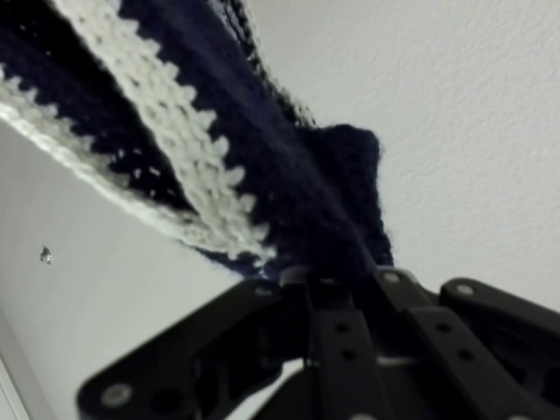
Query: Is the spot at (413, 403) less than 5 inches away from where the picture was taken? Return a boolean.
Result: true
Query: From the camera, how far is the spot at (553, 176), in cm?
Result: 55.0 centimeters.
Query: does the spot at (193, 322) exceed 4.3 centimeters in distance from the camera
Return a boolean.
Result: true
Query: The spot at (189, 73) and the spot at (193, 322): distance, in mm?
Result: Somewhere around 63 millimeters.
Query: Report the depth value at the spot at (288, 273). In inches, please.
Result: Its depth is about 5.3 inches.
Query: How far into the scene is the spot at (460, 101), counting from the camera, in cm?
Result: I'd say 60.0 centimeters.
